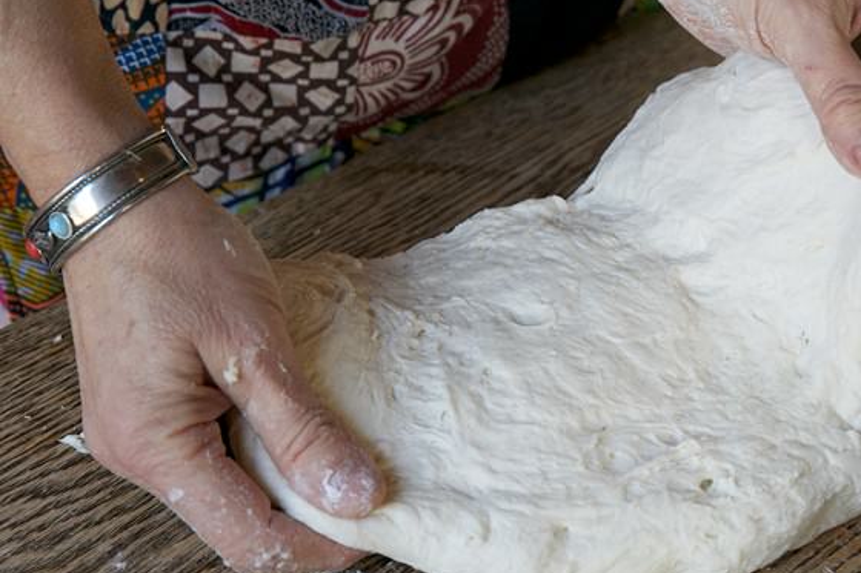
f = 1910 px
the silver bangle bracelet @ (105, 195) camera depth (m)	0.638
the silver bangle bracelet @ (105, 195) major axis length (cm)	6.2
